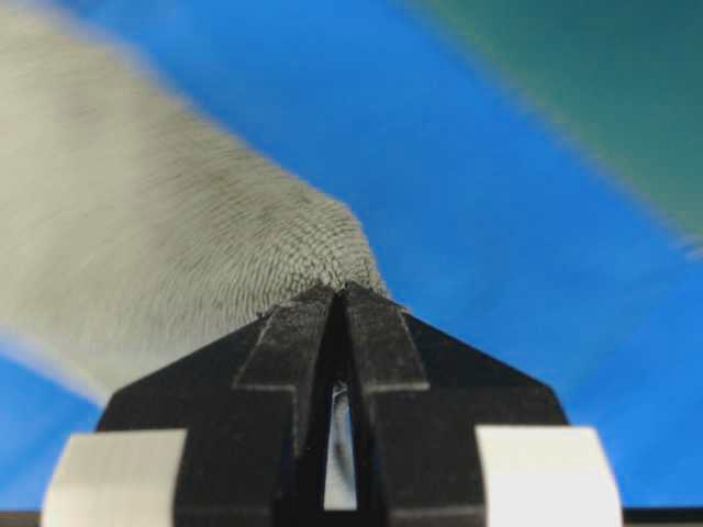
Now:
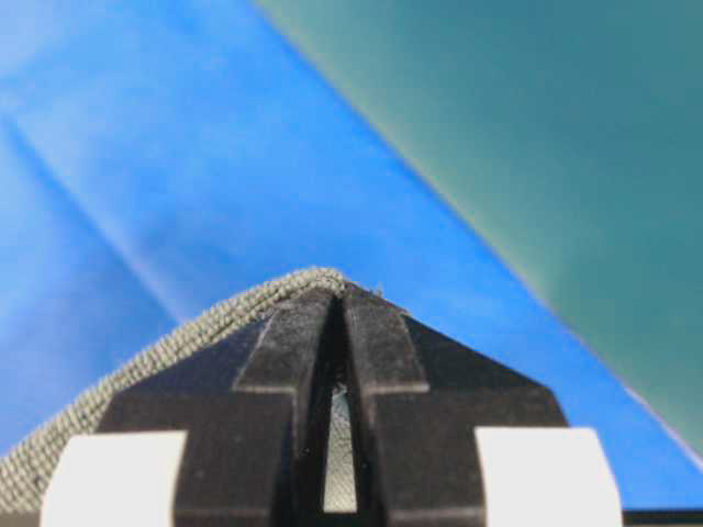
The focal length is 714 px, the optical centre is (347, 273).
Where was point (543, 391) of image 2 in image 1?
on the gripper
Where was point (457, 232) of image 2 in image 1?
[420, 39]
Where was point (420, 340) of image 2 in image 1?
on the gripper
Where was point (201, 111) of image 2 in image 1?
out of view
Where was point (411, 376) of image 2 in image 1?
on the gripper
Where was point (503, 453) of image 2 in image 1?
on the gripper
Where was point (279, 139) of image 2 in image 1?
out of view
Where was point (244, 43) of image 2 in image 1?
out of view
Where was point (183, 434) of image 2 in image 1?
on the gripper
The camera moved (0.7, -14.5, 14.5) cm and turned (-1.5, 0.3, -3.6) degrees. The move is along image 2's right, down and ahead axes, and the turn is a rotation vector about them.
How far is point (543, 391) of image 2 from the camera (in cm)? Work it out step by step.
Same point in image 1: it moves with the camera, so can't triangulate
Depth by eye ≈ 9.6 cm
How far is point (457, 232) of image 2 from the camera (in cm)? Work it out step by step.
Same point in image 1: (420, 39)
Lens distortion: small
With the camera's turn undone = (420, 39) rotated by (1.5, -0.3, 3.6) degrees = (432, 23)
Shift in y = 23 − 232 = -209 px
Pixels from centre = 23 − 273 = -250 px
Depth = (focal length × move down − pixels from centre × move ahead) / shift = (714 × (-14.5) − (-250) × 14.5) / (-209) = (-10353 − (-3625)) / (-209) = -6728 / (-209) = 32.2 cm
